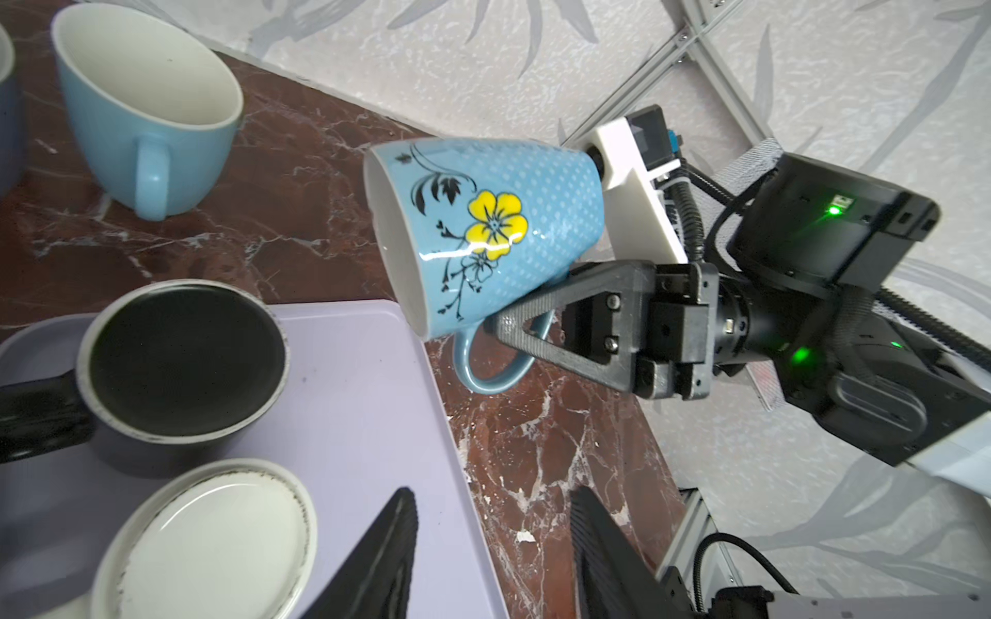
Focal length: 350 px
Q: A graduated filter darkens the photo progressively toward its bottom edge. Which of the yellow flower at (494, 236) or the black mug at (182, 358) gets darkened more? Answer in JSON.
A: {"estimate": "the black mug"}
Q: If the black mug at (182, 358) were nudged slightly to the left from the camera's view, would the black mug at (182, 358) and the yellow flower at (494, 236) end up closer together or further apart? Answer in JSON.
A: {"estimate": "further apart"}
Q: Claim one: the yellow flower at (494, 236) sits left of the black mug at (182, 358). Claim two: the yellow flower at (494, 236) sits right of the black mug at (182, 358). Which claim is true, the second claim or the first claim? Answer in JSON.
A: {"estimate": "the second claim"}
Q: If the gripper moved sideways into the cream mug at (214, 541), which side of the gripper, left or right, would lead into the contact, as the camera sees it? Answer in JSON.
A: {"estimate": "left"}
